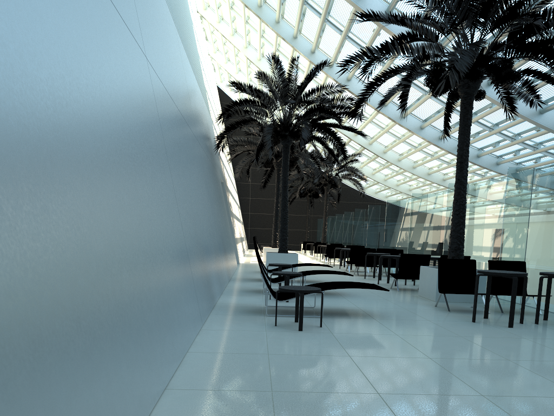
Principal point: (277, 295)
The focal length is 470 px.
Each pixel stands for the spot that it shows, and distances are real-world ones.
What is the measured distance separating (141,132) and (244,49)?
24.4 m

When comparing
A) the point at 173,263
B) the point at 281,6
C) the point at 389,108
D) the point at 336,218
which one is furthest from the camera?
the point at 336,218

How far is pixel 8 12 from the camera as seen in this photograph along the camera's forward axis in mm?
2070

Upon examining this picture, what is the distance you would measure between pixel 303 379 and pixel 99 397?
6.47ft

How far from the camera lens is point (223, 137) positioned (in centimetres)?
1433

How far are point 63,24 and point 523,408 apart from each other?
3939mm

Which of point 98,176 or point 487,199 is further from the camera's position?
point 487,199

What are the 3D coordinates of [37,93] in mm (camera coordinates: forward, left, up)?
(2220, 1127, 949)

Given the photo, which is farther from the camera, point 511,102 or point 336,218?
point 336,218

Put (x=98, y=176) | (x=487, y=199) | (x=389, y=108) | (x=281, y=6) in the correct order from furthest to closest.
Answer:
(x=389, y=108), (x=281, y=6), (x=487, y=199), (x=98, y=176)

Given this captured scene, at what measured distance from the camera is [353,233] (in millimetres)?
25884

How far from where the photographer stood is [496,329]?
657 cm

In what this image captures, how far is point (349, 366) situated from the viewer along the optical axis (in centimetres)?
437

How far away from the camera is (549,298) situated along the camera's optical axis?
744 cm

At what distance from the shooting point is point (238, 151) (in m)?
21.1

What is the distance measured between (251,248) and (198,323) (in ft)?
113

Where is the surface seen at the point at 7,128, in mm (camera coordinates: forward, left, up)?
(1866, 1065, 661)

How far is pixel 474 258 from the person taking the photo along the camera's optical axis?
37.5 ft

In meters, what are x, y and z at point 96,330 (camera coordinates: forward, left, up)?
(2.39, 0.92, -0.18)

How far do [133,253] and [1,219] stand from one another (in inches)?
66.6

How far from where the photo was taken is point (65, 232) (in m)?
2.24

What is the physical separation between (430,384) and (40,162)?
10.6ft

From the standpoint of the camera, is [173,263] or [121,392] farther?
[173,263]
